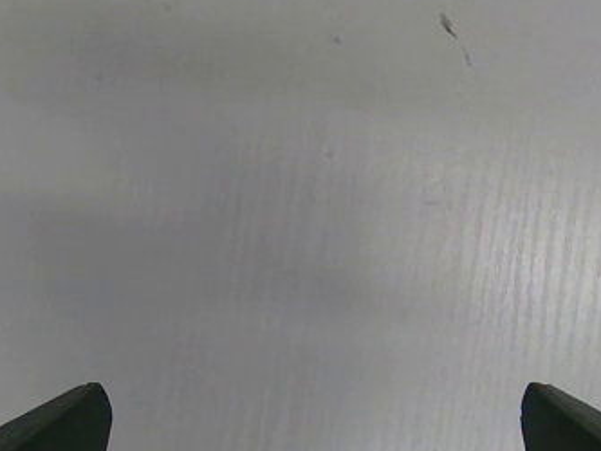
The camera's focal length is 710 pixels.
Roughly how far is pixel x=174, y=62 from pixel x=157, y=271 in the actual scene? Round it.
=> A straight line from pixel x=174, y=62 to pixel x=157, y=271 would be 0.06 m long.
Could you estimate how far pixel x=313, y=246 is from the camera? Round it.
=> Looking through the camera, pixel x=313, y=246 is about 0.22 m away.
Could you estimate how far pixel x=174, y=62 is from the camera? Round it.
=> The camera is separated from pixel x=174, y=62 by 0.22 m.
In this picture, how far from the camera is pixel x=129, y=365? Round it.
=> Along the camera's viewing axis, pixel x=129, y=365 is 0.23 m out.
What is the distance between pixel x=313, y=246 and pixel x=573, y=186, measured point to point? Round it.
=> The segment joining pixel x=313, y=246 and pixel x=573, y=186 has a length of 0.08 m.
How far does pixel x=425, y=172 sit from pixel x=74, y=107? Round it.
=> As the crow flies, pixel x=74, y=107 to pixel x=425, y=172 is 0.11 m.
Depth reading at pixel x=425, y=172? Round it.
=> Relative to the camera, pixel x=425, y=172 sits at a depth of 0.22 m.
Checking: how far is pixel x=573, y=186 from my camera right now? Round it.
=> The distance from the camera to pixel x=573, y=186 is 0.22 m.
